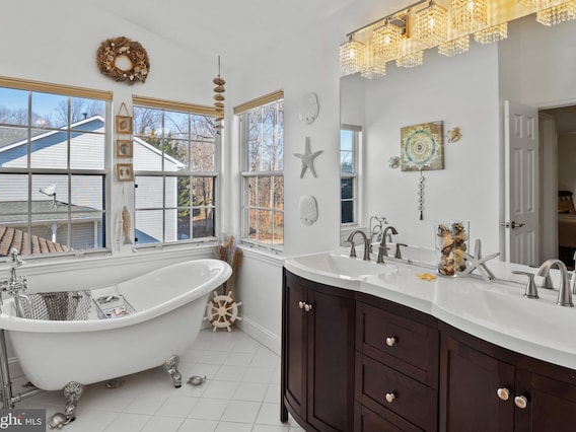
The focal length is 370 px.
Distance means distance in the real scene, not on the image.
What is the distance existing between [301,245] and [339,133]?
941mm

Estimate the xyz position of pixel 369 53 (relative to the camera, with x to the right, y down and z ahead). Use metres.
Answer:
(0.51, -1.02, 2.34)

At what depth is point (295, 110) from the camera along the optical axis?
3.01 meters

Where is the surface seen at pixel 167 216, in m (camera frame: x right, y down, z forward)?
(-1.15, 0.00, 3.64)

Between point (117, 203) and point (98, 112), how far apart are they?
79cm

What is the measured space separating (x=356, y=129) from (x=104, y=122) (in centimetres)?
221

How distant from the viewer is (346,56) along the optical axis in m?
2.44

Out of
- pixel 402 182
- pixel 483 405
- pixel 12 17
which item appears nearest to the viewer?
pixel 483 405

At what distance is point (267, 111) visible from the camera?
3483 millimetres

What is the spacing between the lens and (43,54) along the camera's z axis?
2.93 metres

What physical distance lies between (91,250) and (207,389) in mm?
1567

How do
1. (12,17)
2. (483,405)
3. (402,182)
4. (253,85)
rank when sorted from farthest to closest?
(253,85) > (12,17) > (402,182) > (483,405)

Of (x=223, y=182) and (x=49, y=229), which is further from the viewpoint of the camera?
(x=223, y=182)

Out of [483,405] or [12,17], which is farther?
[12,17]

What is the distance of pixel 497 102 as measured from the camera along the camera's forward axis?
65.6 inches

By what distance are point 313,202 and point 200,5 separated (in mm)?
1753

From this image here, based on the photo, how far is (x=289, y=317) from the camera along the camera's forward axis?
2.16m

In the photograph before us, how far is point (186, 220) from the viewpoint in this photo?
12.3 feet

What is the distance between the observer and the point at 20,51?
284 cm

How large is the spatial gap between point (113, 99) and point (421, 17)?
2.54 metres

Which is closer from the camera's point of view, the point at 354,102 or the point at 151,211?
the point at 354,102

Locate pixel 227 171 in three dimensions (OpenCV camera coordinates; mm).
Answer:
(-621, -457, 3894)

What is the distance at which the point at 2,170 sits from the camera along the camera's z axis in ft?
9.42
